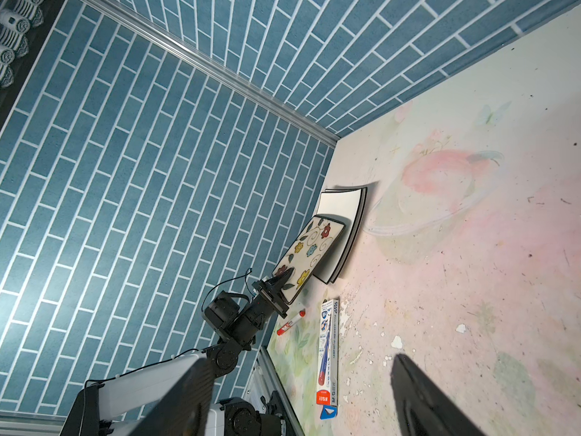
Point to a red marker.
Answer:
[291, 322]

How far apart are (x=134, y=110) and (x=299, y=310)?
2.334 ft

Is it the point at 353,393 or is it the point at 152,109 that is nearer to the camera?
the point at 353,393

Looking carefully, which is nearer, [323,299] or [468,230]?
[468,230]

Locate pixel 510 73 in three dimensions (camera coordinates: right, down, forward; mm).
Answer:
(320, -197, 356)

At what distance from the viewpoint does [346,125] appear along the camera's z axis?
2.679 feet

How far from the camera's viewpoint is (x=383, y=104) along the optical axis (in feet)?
2.15

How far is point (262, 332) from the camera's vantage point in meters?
0.84

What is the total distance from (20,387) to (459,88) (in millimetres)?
1198

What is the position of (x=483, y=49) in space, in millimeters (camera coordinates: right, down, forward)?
(335, -273, 427)

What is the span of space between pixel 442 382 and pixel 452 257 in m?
0.15

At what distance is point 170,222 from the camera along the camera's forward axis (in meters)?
0.76

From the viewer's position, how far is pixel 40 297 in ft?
2.15

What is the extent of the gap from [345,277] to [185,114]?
650 mm

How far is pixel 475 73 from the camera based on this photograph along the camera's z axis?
0.42 meters

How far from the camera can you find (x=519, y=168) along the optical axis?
0.30 metres

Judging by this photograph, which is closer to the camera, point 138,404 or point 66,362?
point 138,404

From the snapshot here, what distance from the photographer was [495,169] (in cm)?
32.6
